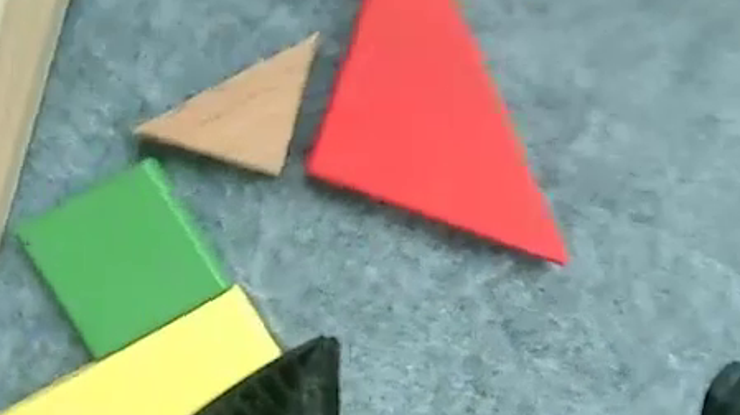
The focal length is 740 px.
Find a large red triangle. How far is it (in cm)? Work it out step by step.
Pixel: (419, 96)
Endpoints: (309, 155), (489, 74)
Span in pixels = sqrt((489 - 309)^2 + (155 - 74)^2) = 197 px
Real span ≈ 4.7 cm
Distance from the camera = focal length * real span / span in pixels = 740 * 4.7 / 197 = 17.7 cm
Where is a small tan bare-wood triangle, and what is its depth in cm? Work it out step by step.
Pixel: (234, 112)
Endpoints: (226, 82), (275, 175)
Span in pixels = sqrt((275 - 226)^2 + (175 - 82)^2) = 105 px
Real span ≈ 2.4 cm
Distance from the camera = focal length * real span / span in pixels = 740 * 2.4 / 105 = 16.9 cm
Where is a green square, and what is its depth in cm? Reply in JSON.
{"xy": [124, 256], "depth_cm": 16.9}
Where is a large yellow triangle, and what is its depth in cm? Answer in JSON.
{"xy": [147, 392], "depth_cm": 17.2}
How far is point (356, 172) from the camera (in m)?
0.17
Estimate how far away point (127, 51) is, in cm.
17.3
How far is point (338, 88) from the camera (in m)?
0.17
